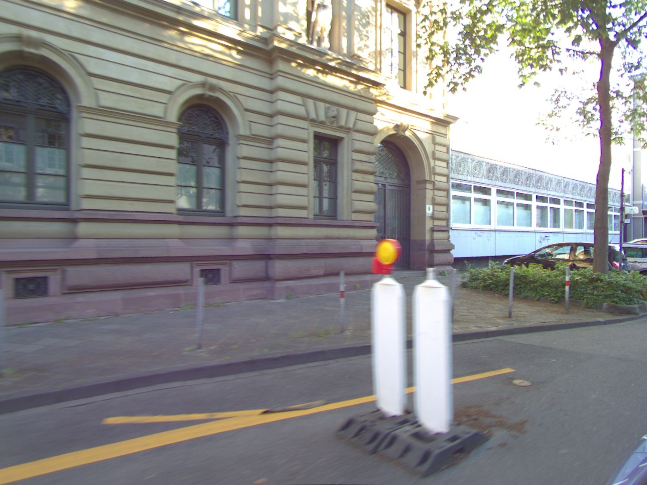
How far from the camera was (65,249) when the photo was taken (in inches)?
283

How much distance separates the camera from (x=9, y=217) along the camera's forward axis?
698 centimetres

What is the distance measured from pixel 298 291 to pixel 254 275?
1120mm

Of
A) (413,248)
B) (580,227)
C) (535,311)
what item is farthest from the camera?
(580,227)

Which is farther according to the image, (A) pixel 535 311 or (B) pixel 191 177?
(B) pixel 191 177

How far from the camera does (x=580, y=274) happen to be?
975cm

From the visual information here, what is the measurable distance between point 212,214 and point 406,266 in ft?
26.0

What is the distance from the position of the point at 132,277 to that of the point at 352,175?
5.94 metres

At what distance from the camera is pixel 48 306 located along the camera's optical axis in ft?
22.6

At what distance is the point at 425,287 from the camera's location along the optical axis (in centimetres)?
1095

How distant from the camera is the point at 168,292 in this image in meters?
8.06

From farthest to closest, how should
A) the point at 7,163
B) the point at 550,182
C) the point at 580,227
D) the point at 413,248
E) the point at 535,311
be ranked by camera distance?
the point at 580,227
the point at 550,182
the point at 413,248
the point at 535,311
the point at 7,163

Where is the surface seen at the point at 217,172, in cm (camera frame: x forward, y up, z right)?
(957, 160, -251)

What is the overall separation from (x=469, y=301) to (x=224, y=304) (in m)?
5.52

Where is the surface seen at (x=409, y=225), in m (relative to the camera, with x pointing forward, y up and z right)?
(14.84, 0.62, 3.20)

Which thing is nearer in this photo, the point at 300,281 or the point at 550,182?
the point at 300,281

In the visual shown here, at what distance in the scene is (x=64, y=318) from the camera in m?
6.97

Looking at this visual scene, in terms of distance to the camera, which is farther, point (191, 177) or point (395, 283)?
point (395, 283)

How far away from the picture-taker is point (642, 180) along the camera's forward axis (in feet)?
101

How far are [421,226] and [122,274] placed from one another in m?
10.2

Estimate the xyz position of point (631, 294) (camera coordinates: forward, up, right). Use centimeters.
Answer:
(874, -110, 685)

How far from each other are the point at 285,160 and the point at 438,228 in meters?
7.42

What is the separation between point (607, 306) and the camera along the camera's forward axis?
868cm
